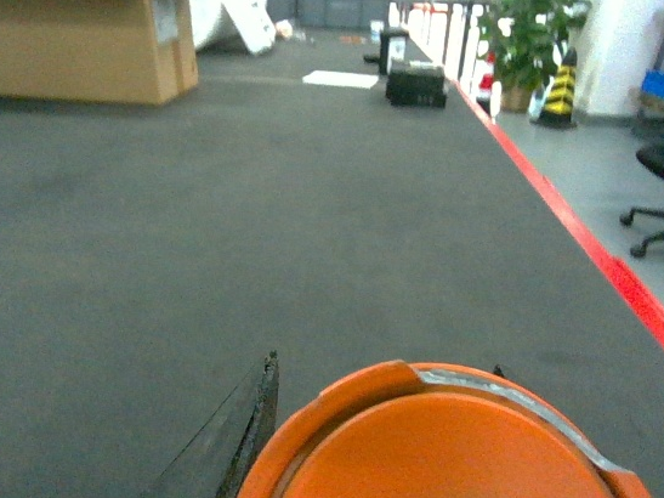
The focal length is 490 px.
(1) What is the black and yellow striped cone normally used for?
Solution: Warning people of hazards
(2) From where the camera is, is the spot located at (441, 462) the more distant one compared to point (95, 382)? (Y/N)
Solution: N.
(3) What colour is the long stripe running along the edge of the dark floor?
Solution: The long stripe is red.
(4) Please report the distance between the lens and point (73, 426). I need it in inches.
Solution: 13.9 inches.
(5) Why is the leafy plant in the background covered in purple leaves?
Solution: The plant's leaves are actually green, not purple.
